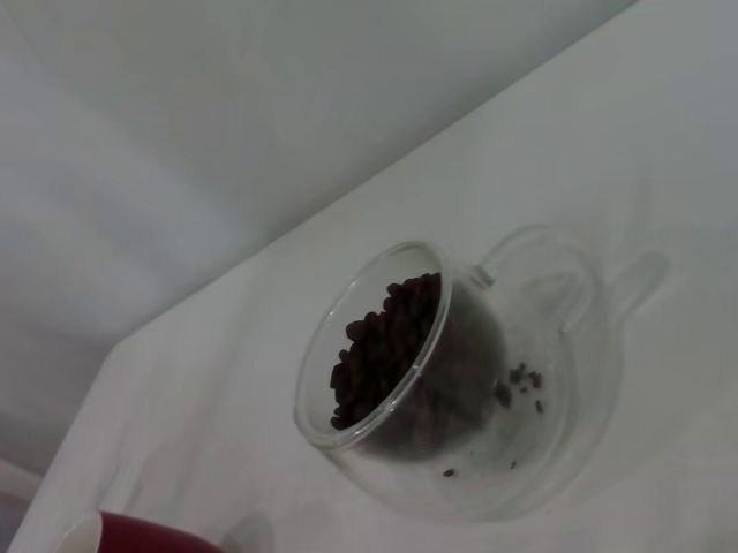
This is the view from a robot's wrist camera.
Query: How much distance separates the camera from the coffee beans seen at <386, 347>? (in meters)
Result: About 0.259m.
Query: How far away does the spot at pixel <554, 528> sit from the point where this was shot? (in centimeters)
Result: About 23.5cm.
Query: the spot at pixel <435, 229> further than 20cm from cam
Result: Yes.
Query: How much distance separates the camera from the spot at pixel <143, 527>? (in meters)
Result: About 0.354m.
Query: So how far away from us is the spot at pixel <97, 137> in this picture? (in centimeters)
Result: About 59.3cm.
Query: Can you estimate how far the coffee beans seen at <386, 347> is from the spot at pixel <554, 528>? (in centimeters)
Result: About 8.4cm.
